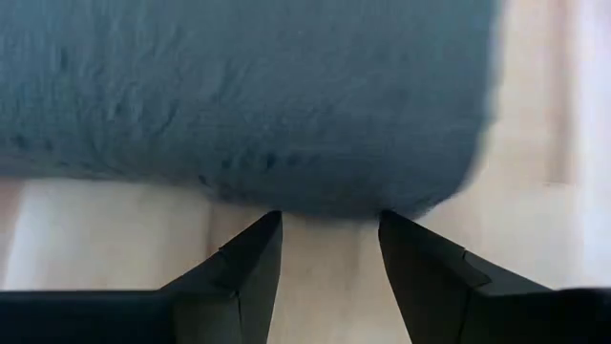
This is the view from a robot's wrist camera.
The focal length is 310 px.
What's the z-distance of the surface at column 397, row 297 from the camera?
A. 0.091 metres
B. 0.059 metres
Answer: A.
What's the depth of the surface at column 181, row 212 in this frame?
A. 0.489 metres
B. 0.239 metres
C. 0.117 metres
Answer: C.
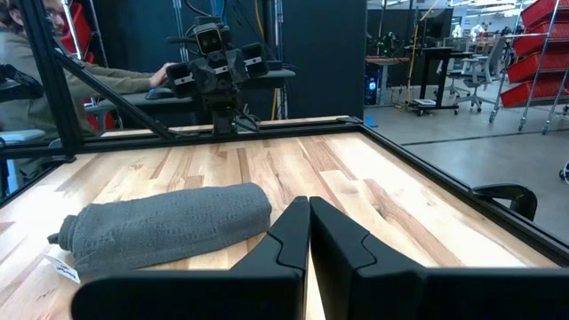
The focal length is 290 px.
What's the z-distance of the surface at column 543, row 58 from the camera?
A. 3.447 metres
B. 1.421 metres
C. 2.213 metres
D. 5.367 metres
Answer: A.
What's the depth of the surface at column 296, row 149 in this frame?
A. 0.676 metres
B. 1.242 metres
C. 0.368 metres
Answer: A.
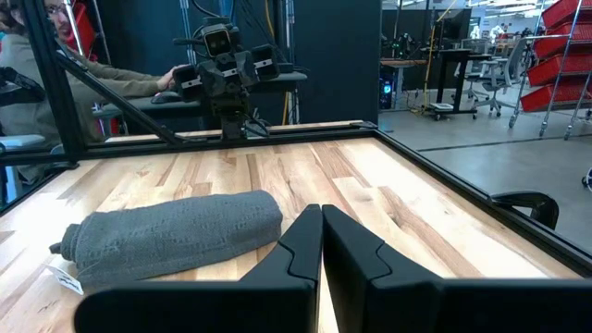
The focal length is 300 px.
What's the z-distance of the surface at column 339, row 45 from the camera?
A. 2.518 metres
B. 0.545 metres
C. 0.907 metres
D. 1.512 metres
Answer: A.
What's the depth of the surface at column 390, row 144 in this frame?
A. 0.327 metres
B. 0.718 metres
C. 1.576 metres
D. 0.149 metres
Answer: B.
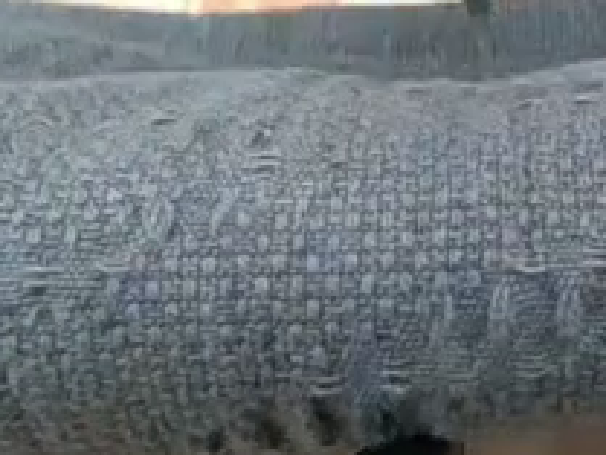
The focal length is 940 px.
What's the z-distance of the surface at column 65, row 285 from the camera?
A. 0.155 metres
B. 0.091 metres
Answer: B.
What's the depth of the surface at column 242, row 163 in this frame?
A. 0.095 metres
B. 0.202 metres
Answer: A.
